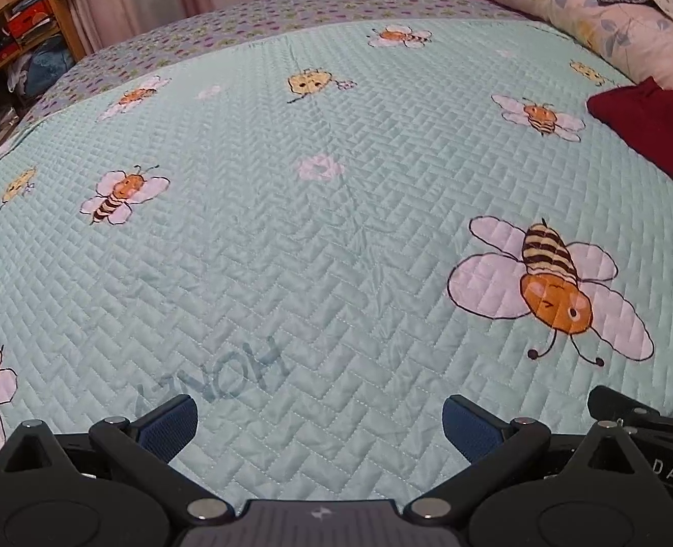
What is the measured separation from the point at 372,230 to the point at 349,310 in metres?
0.084

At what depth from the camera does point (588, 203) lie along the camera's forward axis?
336 millimetres

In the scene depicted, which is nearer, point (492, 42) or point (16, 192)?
point (16, 192)

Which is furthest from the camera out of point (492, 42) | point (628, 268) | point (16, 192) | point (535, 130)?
point (492, 42)

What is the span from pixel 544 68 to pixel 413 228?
55.6cm

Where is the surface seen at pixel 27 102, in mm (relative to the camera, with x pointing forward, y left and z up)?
(1546, 1822, 1096)

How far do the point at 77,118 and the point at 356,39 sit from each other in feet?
2.122

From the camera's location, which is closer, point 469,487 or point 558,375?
point 469,487

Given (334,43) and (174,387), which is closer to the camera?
(174,387)

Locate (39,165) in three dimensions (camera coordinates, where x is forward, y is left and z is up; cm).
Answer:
(56.5, 58.2, 23.3)

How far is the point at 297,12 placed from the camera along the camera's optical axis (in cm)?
97.2

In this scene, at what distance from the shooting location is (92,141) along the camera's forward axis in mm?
566

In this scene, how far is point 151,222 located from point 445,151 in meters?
0.335

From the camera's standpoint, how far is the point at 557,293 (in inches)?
10.89

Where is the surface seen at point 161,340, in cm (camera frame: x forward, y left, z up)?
(28.5, 14.3, -5.3)

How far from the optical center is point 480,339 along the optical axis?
261 mm

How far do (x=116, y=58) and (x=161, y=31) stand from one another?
0.846ft

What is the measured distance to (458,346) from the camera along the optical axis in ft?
0.853

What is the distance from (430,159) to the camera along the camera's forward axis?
0.397 metres

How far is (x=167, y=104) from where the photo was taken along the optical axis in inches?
23.65

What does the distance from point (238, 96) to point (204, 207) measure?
28.9cm

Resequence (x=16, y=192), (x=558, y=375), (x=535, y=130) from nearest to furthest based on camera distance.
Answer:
(x=558, y=375)
(x=535, y=130)
(x=16, y=192)

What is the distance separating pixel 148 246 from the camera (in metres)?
0.357
